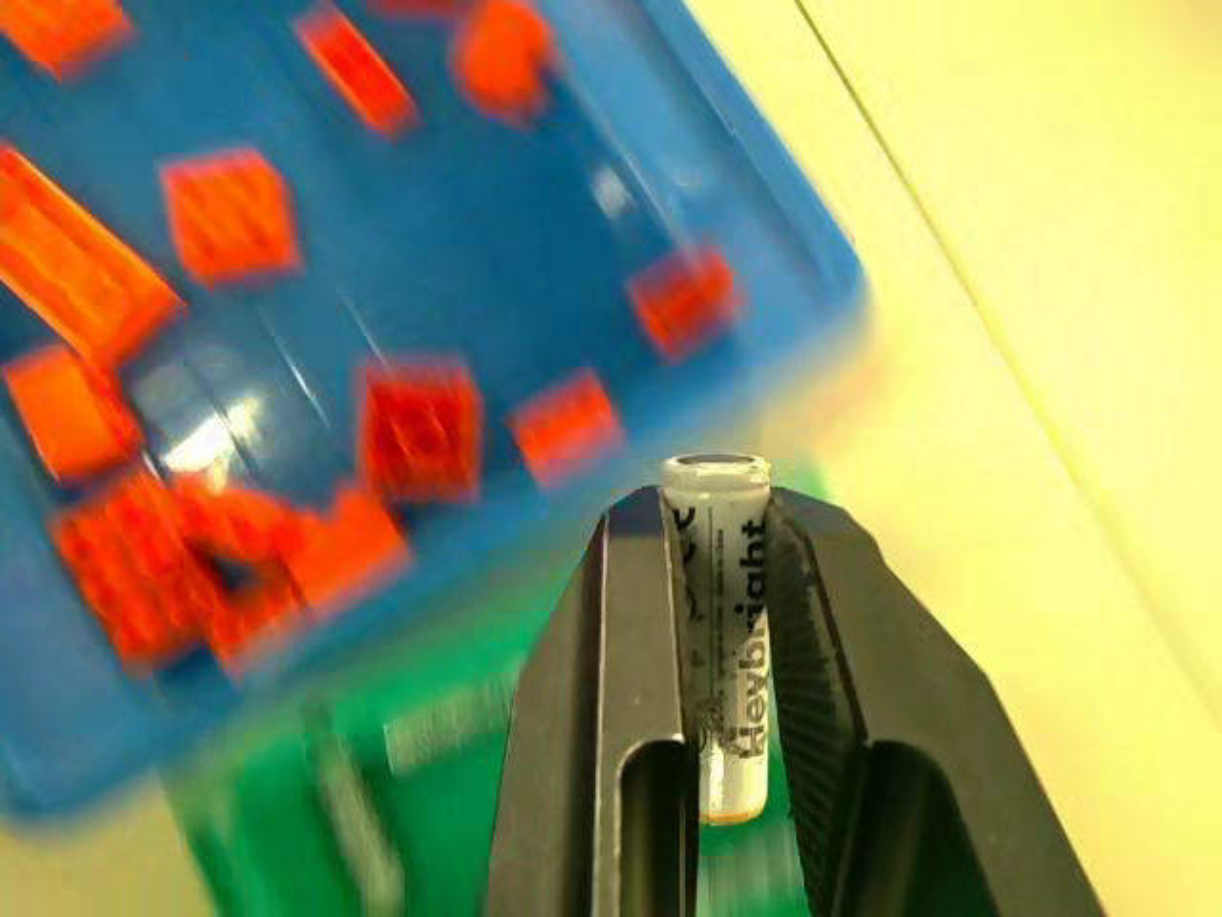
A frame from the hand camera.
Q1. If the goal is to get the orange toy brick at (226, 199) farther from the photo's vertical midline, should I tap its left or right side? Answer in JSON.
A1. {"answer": "right"}

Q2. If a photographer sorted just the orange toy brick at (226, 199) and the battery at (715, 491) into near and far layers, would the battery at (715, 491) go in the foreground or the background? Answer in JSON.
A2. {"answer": "the foreground"}

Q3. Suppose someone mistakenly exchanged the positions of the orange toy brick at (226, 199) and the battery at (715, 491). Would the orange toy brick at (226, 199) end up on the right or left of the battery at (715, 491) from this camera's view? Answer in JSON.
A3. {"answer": "right"}

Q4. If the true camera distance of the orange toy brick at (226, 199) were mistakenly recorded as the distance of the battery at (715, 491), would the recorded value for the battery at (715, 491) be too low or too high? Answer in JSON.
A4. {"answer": "too high"}

